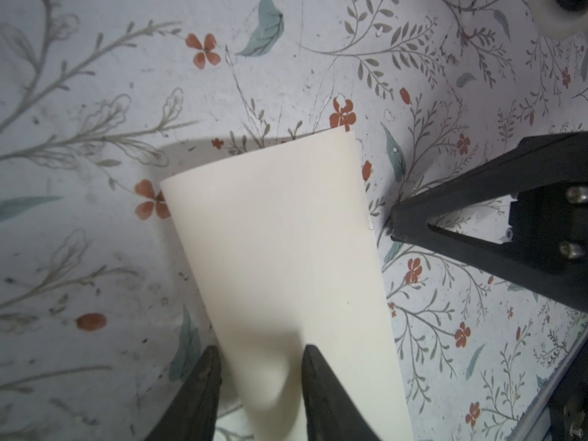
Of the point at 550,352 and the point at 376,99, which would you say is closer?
the point at 376,99

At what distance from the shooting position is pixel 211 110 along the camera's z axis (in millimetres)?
90

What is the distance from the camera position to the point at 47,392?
67 millimetres

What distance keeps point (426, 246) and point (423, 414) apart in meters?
0.114

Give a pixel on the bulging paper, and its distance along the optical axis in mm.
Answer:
(284, 248), 98 mm

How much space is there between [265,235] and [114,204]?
0.171ft

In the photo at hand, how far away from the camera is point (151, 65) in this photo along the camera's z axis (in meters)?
0.078

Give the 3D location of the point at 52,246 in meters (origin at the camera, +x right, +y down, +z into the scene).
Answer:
(-0.074, 0.007, 0.066)

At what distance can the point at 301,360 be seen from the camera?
0.333ft

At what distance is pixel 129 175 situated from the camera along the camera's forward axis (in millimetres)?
76

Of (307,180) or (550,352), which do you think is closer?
(307,180)

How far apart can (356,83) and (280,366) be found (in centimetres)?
12.7

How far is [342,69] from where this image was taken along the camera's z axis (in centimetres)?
12.3

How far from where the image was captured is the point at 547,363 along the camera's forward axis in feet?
0.906

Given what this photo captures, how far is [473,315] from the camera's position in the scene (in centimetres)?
20.0

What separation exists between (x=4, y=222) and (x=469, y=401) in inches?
11.16

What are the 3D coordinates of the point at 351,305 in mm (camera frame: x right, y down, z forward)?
(27, 38, 124)
